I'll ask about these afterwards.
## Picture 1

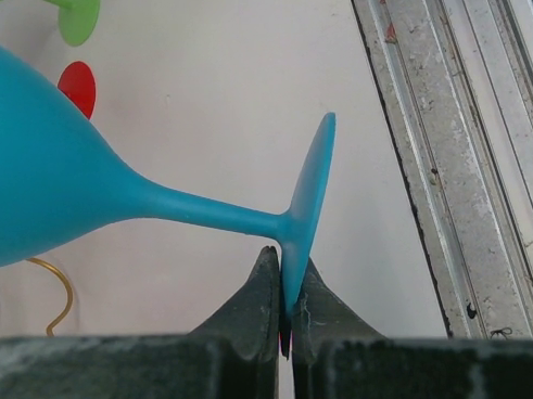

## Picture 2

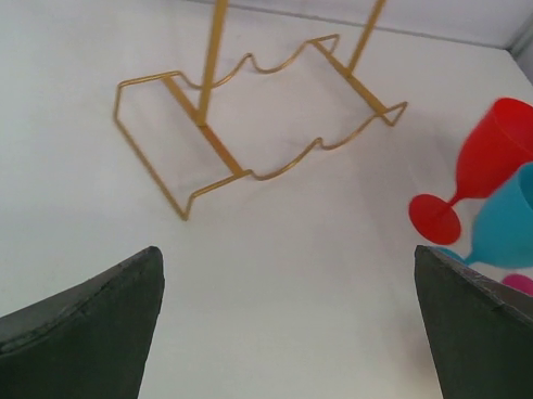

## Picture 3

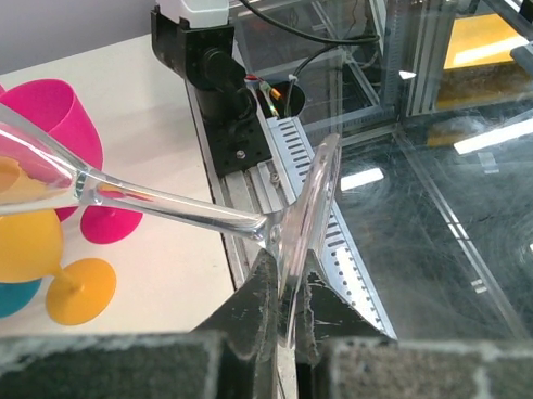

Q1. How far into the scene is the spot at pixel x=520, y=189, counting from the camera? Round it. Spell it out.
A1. forty-four centimetres

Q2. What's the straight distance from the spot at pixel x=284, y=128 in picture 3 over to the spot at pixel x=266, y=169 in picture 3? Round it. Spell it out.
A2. seven centimetres

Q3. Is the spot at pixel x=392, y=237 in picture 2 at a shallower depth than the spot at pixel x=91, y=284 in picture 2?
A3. no

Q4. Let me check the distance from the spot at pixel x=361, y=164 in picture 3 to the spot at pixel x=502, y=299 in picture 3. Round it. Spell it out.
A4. twenty-one centimetres

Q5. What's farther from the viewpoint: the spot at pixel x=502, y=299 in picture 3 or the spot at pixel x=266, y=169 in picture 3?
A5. the spot at pixel x=266, y=169 in picture 3

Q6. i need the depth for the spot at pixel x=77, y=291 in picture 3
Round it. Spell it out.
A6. forty-five centimetres

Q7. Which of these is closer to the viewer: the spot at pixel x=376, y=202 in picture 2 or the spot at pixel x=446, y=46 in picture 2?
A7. the spot at pixel x=376, y=202 in picture 2

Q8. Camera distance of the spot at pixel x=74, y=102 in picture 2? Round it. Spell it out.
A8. forty-seven centimetres

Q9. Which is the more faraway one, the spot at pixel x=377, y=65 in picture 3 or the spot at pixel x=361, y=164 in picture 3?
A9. the spot at pixel x=377, y=65 in picture 3

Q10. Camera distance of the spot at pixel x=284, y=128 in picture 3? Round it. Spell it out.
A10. fifty-four centimetres

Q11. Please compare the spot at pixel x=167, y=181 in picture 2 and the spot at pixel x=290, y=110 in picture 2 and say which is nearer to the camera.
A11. the spot at pixel x=167, y=181 in picture 2

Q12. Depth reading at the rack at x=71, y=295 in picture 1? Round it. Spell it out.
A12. forty-six centimetres

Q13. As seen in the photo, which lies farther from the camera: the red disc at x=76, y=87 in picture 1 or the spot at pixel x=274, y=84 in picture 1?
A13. the red disc at x=76, y=87 in picture 1

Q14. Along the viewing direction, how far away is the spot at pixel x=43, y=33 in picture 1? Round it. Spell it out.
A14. fifty-one centimetres

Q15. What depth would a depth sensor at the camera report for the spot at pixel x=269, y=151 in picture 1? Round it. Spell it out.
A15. thirty-one centimetres

